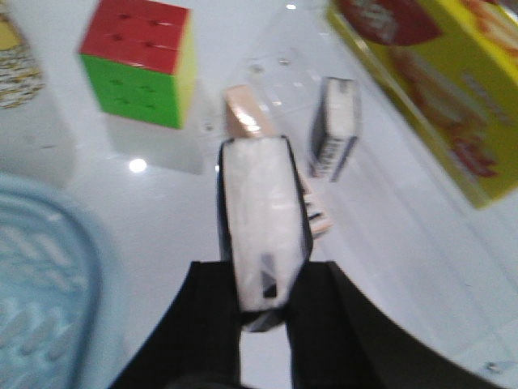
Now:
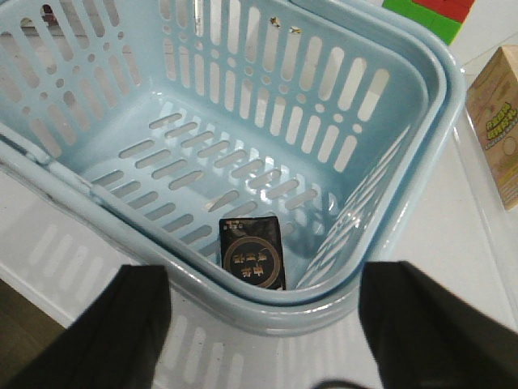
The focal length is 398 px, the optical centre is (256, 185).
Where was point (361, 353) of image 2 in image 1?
out of view
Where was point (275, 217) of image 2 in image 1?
out of view
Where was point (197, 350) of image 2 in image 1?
out of view
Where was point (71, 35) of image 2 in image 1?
out of view
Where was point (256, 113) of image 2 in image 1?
out of view
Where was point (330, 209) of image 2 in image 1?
hidden
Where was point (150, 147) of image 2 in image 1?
out of view
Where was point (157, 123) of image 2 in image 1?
out of view
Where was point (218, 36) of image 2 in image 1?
out of view
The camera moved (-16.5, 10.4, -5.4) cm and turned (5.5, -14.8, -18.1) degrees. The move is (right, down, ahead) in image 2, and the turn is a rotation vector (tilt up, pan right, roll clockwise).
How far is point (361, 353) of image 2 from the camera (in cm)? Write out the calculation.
Same point in image 1: out of view, so can't triangulate
Depth ≈ 34.7 cm
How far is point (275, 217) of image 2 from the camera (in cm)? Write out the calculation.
Same point in image 1: out of view, so can't triangulate
Depth ≈ 37.0 cm
